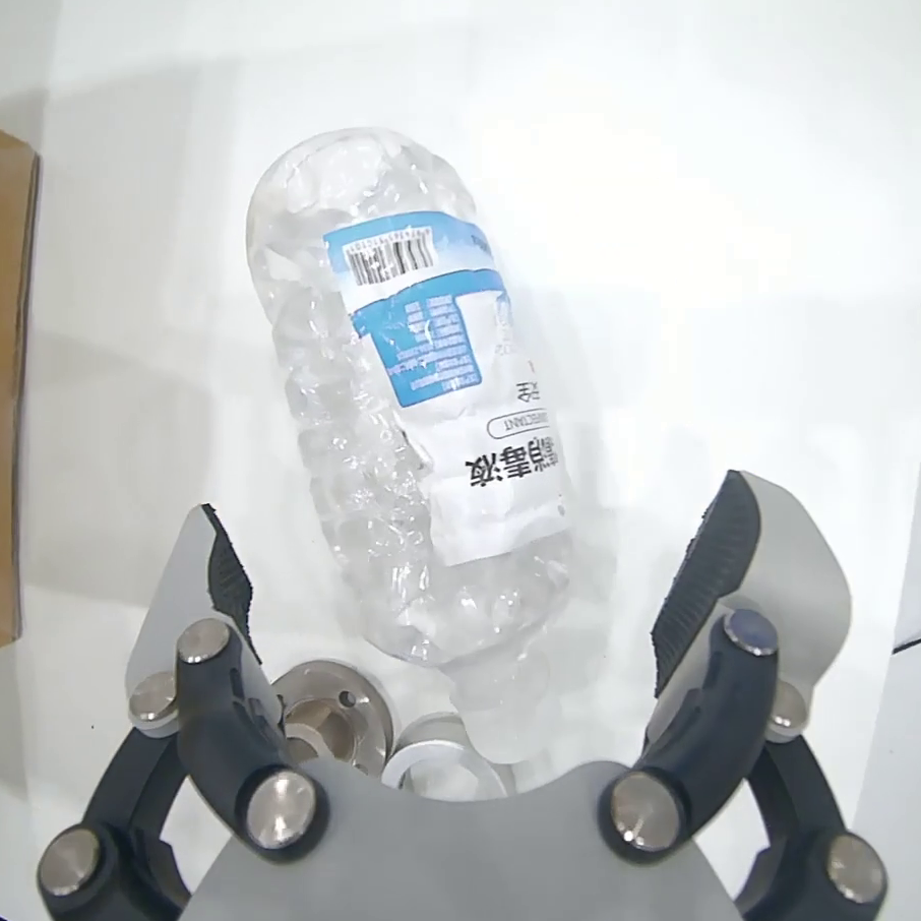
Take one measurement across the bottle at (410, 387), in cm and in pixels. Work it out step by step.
Physical size ≈ 21.1 cm
Opposite edges: (331, 133), (525, 757)
Size in pixels = sqrt((525 - 331)^2 + (757 - 133)^2) = 653 px
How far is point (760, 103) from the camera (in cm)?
15.3
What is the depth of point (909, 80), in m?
0.144
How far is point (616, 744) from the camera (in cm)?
17.4
